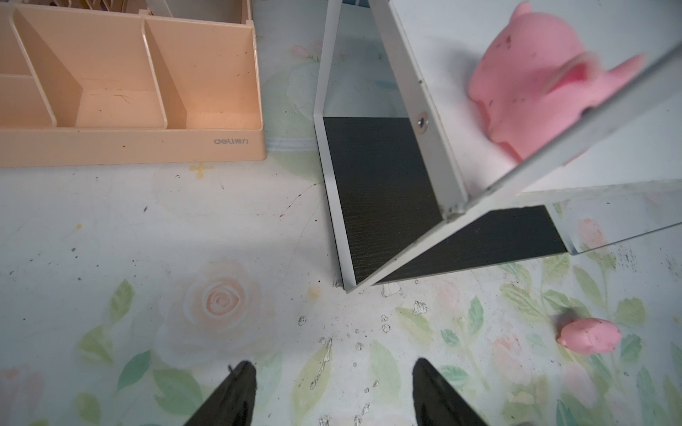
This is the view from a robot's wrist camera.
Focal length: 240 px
Getting the fingertips onto the peach file organizer seen at (x=122, y=87) requires moving 7.7 inches to the left, 3.8 inches up and 7.5 inches forward.
To point right at the pink pig seen at (x=538, y=80), I need to shift 2.4 inches to the right and 3.6 inches up.
Ignoring sideways offset, the pink pig seen at (x=538, y=80) is ahead of the fingertips along the approach axis by 0.7 inches.
